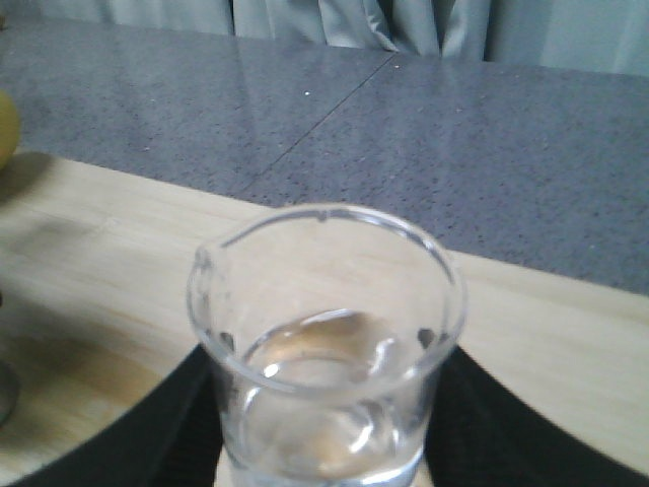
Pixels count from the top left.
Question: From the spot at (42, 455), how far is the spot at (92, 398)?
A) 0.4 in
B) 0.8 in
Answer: B

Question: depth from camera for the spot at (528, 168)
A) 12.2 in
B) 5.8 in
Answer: A

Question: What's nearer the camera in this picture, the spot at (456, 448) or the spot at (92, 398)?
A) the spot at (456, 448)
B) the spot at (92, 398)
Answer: A

